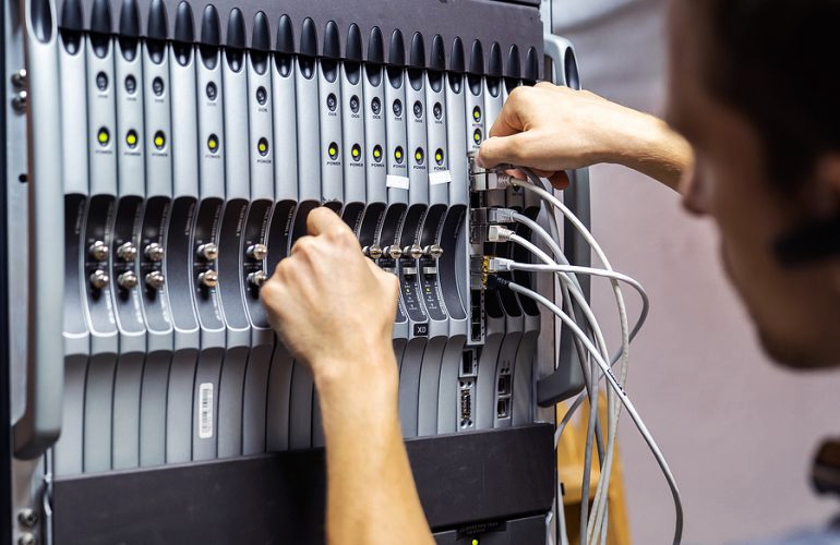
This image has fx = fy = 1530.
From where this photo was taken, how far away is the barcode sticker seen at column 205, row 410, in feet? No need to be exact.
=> Depth: 4 ft.
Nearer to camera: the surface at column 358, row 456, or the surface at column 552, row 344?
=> The surface at column 358, row 456 is closest.
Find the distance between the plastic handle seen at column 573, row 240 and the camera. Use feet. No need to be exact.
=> About 5 ft.
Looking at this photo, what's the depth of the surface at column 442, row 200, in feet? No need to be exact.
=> About 5 ft.
